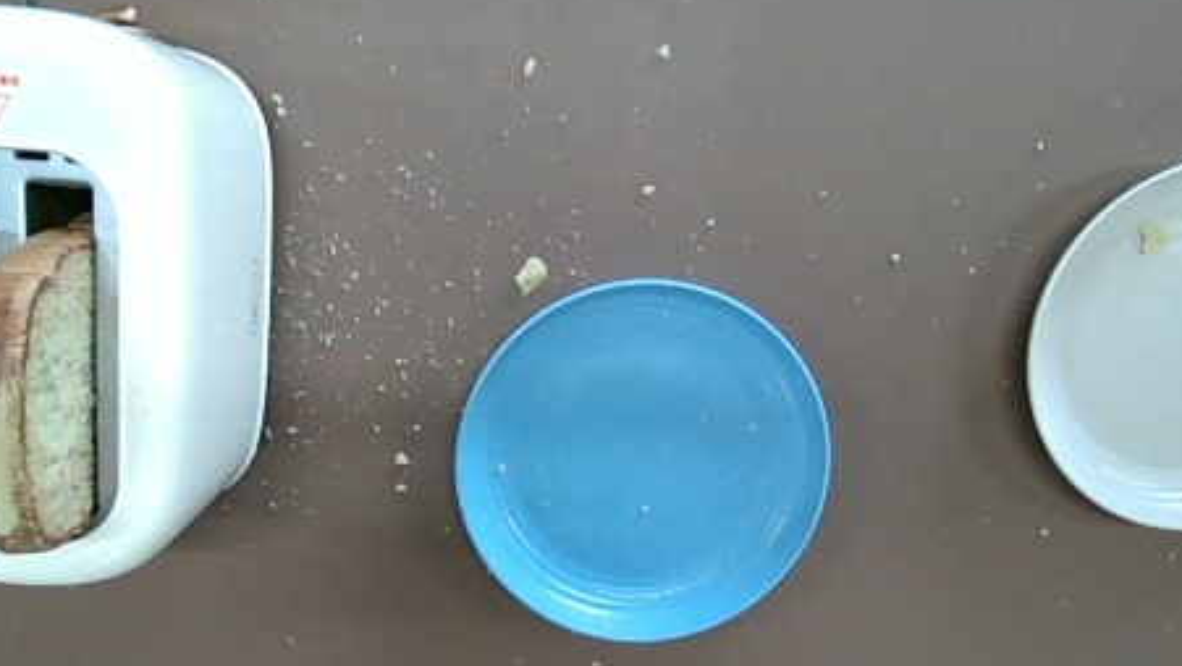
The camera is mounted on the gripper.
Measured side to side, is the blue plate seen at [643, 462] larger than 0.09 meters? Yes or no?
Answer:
yes
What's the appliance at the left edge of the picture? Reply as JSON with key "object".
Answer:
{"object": "toaster"}
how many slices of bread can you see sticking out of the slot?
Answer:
There is one slice of bread.
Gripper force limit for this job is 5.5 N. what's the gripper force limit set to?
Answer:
5.5 N
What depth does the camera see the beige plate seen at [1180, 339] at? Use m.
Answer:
around 0.544 meters
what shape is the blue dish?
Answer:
round
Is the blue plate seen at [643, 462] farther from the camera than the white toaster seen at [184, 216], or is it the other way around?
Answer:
the blue plate
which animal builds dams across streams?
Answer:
Beavers build dams across streams.
